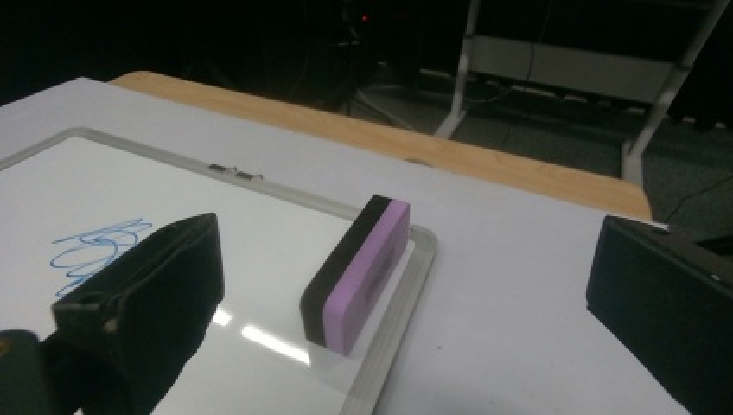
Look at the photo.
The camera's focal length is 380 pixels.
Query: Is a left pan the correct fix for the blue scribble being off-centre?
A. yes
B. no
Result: A
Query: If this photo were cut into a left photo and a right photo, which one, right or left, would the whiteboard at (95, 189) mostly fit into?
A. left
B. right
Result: A
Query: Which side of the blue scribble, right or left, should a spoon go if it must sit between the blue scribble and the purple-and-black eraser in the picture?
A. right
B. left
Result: A
